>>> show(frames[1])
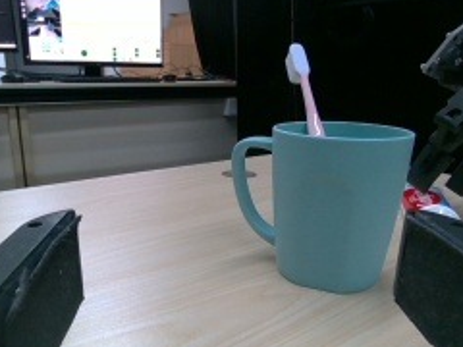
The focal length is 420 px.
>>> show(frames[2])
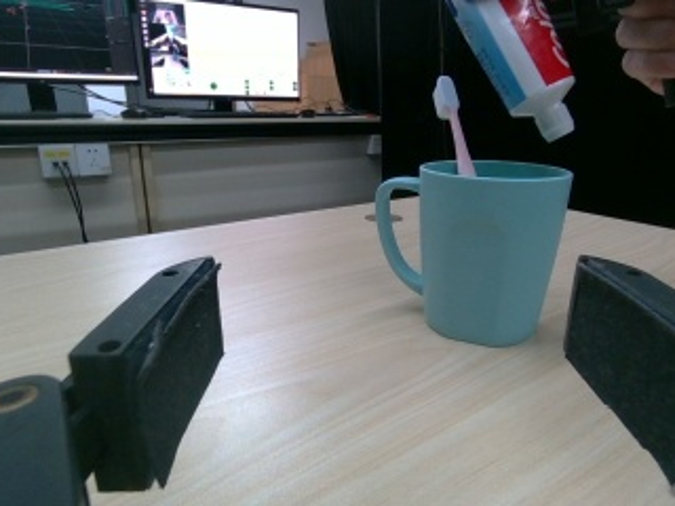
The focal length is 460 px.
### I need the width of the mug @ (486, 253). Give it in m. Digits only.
0.111

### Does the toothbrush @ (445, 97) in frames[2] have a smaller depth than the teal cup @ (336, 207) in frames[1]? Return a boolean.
False

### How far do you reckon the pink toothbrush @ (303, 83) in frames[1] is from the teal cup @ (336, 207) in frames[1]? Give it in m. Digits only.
0.117

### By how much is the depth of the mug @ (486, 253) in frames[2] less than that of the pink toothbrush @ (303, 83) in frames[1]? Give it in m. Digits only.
0.067

